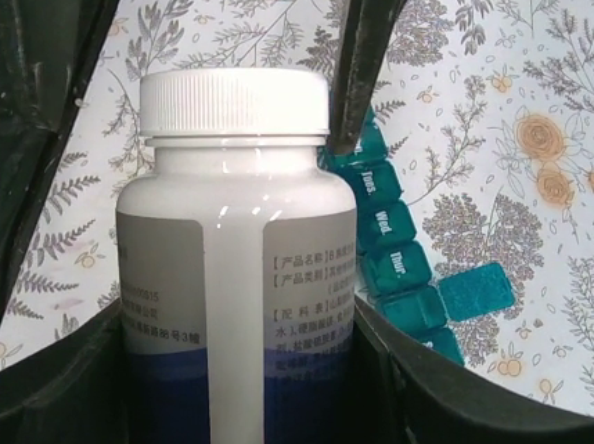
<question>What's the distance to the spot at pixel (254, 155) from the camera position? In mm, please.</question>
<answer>Roughly 97 millimeters</answer>
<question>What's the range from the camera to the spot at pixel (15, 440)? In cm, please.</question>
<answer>Roughly 6.2 centimeters</answer>
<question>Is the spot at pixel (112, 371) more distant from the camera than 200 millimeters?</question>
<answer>No</answer>
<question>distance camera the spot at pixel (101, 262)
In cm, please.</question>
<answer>Roughly 33.2 centimeters</answer>
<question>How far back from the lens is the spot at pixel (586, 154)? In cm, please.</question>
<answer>Roughly 43.8 centimeters</answer>
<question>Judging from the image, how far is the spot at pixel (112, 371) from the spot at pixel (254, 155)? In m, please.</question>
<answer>Roughly 0.052 meters</answer>
